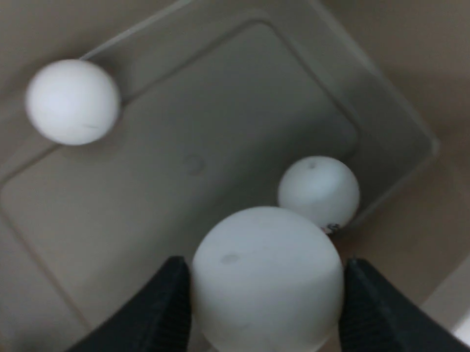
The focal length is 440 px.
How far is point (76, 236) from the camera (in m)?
0.22
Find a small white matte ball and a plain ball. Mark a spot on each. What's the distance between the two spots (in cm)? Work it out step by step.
Small white matte ball: pixel (318, 187), depth ~ 20.5 cm
Plain ball: pixel (72, 93), depth ~ 19.7 cm
Gap across the image ~ 11.8 cm
Depth gap = 20.5 - 19.7 = 0.8 cm
Total distance = sqrt(gap across the image**2 + depth gap**2) = sqrt(11.8**2 + 0.8**2) = 11.8 cm
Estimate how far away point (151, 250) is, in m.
0.22
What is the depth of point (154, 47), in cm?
24.9
